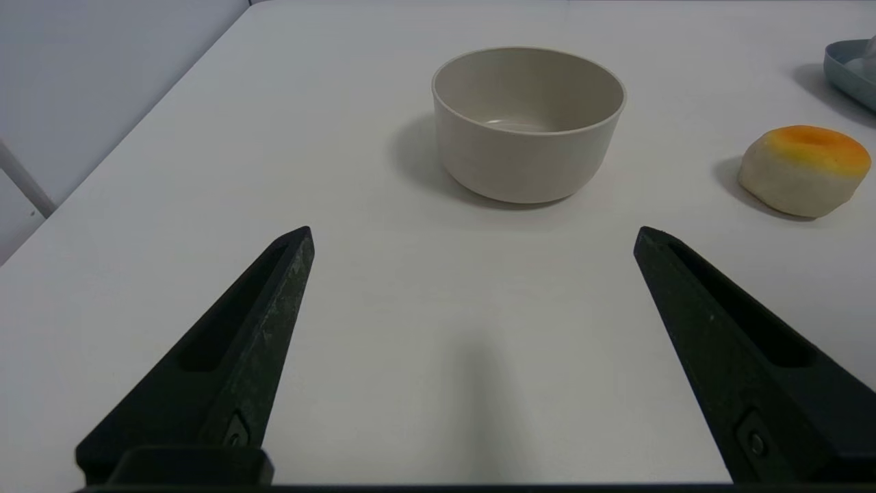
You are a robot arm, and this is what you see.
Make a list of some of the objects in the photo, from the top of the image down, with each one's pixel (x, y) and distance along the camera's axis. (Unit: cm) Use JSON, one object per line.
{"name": "beige bowl", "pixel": [514, 124], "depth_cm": 32.1}
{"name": "bread bun", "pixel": [801, 170], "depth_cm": 24.2}

